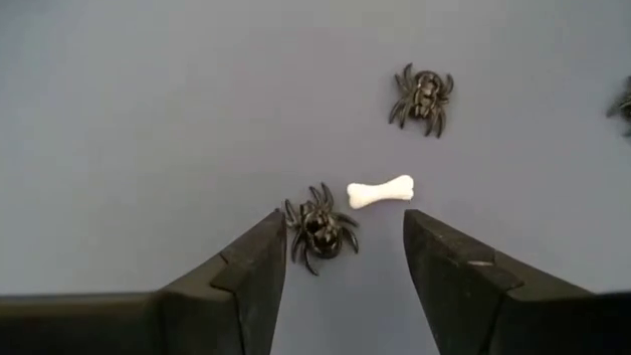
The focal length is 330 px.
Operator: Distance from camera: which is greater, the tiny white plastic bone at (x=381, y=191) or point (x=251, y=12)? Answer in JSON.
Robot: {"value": "point (x=251, y=12)"}
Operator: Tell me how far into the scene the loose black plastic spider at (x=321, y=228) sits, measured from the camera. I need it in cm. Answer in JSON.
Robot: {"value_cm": 12.1}
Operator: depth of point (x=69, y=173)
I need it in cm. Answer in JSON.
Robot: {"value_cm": 12.7}
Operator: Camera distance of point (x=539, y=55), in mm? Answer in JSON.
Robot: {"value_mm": 141}
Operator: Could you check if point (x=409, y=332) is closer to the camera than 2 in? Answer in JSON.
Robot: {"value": false}
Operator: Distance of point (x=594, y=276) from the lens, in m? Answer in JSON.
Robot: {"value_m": 0.120}
